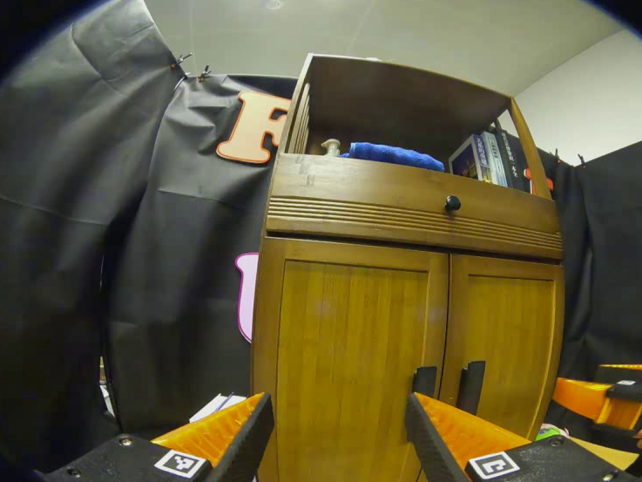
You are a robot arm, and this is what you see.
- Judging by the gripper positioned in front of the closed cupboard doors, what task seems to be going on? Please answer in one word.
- Opening
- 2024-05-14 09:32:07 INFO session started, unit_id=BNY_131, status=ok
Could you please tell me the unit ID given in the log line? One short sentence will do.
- The unit ID is BNY_131.
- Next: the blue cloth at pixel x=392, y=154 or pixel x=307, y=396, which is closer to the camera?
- Pixel x=307, y=396.
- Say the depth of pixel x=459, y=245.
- 38.6 cm.
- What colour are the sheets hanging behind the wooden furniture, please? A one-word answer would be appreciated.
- Black
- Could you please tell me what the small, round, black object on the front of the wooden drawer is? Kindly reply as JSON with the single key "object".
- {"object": "drawer knob"}
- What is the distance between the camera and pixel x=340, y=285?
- 36.8 cm.
